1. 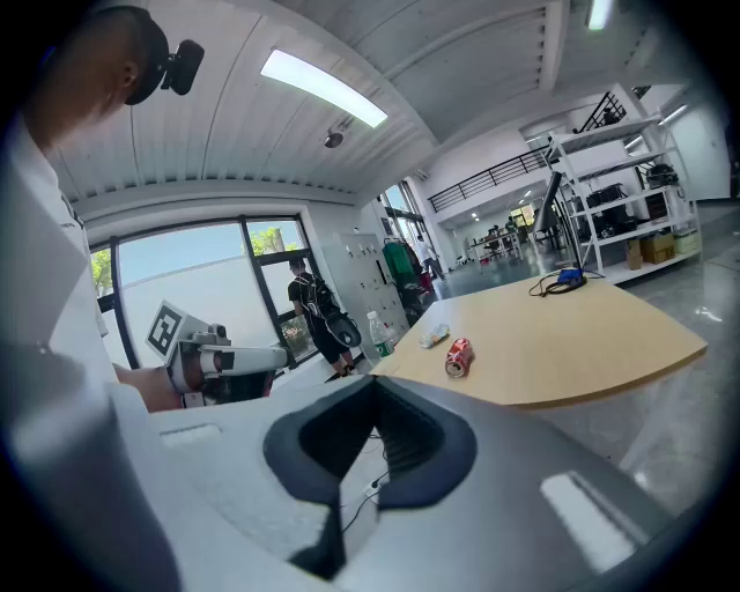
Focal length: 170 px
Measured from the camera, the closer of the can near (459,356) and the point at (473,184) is the can near (459,356).
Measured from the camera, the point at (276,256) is 217 cm away.
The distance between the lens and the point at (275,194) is 197 cm.
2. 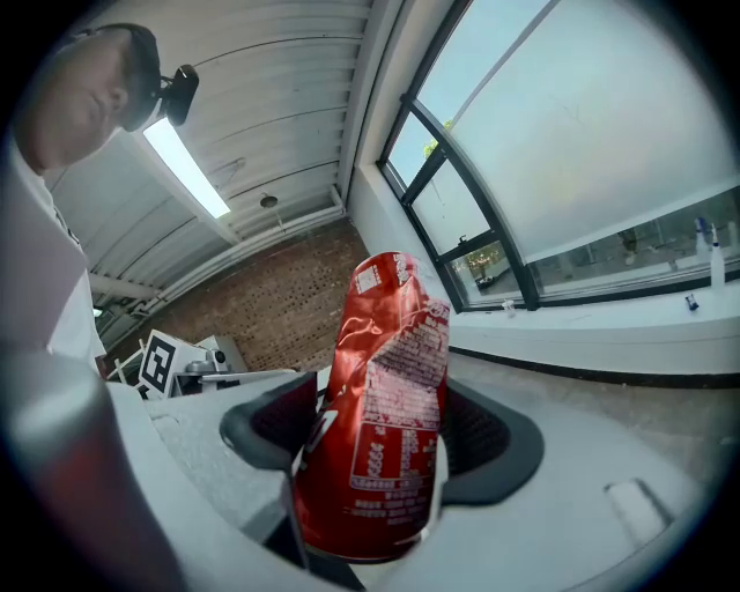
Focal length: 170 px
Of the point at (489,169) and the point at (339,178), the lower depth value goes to the point at (489,169).
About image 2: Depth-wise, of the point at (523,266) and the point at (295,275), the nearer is the point at (523,266).
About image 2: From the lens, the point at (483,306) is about 155 cm away.
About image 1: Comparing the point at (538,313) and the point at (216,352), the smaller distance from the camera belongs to the point at (216,352).
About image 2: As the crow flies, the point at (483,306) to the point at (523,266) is 61 cm.
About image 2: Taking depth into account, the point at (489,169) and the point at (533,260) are 71 cm apart.
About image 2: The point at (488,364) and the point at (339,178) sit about 287 cm from each other.
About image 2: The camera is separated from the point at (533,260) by 97 cm.
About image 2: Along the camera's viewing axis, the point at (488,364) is 134 cm out.
